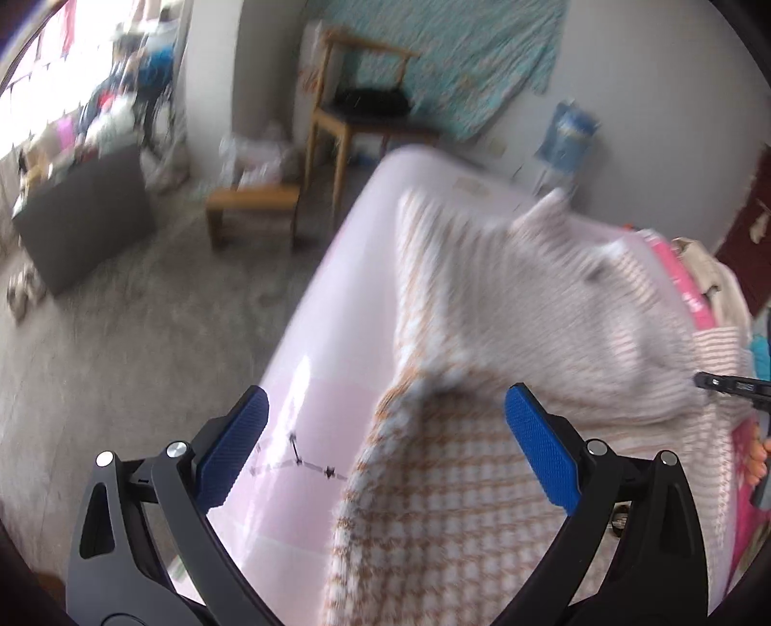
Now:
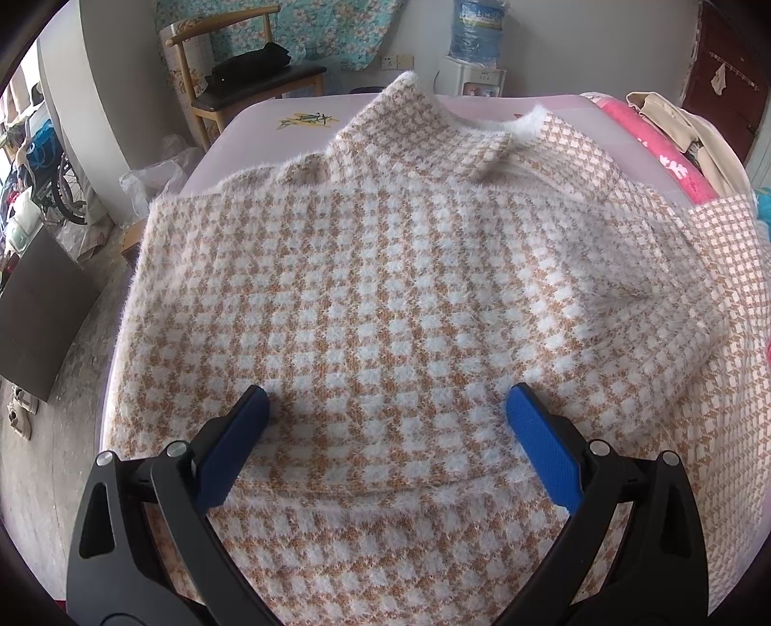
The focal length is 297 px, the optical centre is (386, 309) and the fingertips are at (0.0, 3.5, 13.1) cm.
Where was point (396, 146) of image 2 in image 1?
[549, 242]
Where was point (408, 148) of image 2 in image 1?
[554, 246]
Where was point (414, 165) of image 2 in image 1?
[558, 259]
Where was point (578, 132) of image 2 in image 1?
[641, 264]
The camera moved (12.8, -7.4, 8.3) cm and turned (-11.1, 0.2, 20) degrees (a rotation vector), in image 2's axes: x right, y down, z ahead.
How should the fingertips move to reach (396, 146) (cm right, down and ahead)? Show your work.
Same point in image 1: (549, 242)
Lens distortion: too large to triangulate
Depth by eye ≈ 17.3 cm
Right of the camera ≈ 0.7 cm
Down from the camera ≈ -10.7 cm
Offset = (right, down, depth) − fingertips = (0.7, -10.7, 17.3) − (0.0, 3.5, 13.1) = (0.7, -14.2, 4.2) cm
Would closing now pinch that exact spot? no
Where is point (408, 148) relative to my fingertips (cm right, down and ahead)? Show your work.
Same point in image 1: (554, 246)
Lens distortion: too large to triangulate
Depth by eye ≈ 17.5 cm
Right of the camera ≈ 1.5 cm
Down from the camera ≈ -10.6 cm
Offset = (right, down, depth) − fingertips = (1.5, -10.6, 17.5) − (0.0, 3.5, 13.1) = (1.5, -14.1, 4.4) cm
Would closing now pinch that exact spot? no
